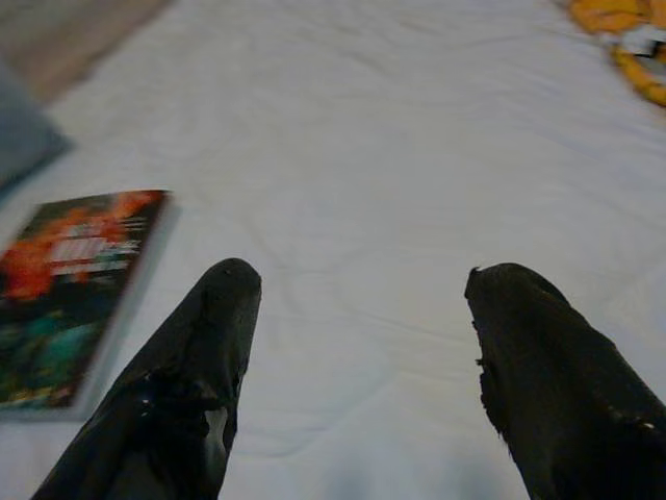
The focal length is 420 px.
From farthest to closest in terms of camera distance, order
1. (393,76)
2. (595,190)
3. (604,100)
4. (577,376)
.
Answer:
(393,76) → (604,100) → (595,190) → (577,376)

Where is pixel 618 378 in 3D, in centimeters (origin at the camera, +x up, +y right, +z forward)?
(-1.9, 4.2, 6.1)

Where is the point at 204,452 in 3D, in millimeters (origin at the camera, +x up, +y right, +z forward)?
(-31, -20, 64)

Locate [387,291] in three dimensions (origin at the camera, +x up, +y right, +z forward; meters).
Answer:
(-0.029, 0.038, 0.286)

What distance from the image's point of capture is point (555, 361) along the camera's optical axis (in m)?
0.07

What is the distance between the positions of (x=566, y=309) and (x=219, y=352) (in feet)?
0.20

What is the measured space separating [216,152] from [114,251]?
151mm

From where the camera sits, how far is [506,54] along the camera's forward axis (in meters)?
0.50

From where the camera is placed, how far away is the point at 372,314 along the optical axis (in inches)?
10.84

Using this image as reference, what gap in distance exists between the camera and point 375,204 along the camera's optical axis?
34.7 cm

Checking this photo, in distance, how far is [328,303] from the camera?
28.5 cm

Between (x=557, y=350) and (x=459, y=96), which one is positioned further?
(x=459, y=96)

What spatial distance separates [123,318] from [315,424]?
0.517ft

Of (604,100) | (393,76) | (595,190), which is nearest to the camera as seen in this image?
(595,190)

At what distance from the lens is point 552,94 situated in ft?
1.40

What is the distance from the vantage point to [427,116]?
429 millimetres

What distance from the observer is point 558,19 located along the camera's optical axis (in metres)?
0.54

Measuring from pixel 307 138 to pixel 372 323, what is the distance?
0.23m

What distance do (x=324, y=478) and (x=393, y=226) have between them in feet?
0.60

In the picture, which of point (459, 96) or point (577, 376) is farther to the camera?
point (459, 96)

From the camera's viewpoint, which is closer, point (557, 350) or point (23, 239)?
point (557, 350)

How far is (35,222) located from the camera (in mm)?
371

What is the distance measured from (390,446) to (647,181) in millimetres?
283
